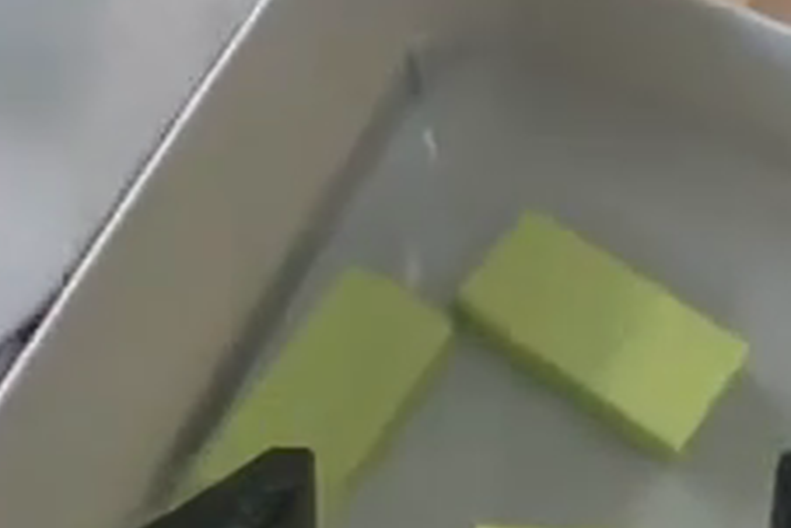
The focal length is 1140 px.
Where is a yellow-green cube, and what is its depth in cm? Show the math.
Pixel: (561, 302)
Opposite edges: (490, 256), (711, 403)
Apparent size = sqrt((711 - 490)**2 + (403 - 256)**2) = 265 px
Physical size ~ 5.9 cm
Distance = focal length * physical size / apparent size = 1140 * 5.9 / 265 = 25.4 cm
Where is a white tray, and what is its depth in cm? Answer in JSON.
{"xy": [467, 78], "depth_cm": 28.7}
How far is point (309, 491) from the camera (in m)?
0.103
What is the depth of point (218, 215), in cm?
22.7
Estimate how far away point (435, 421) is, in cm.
25.9
